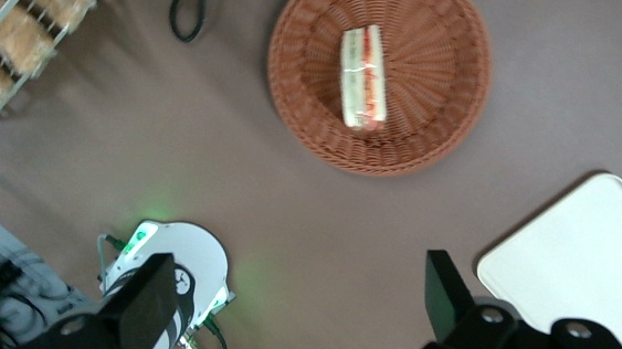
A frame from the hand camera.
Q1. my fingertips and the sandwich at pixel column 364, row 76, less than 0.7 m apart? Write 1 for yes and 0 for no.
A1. 1

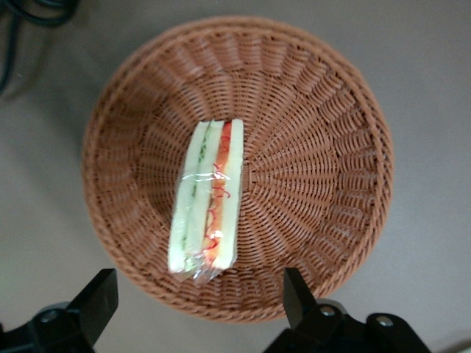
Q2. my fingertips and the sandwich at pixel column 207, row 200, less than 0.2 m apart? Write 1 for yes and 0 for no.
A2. 1

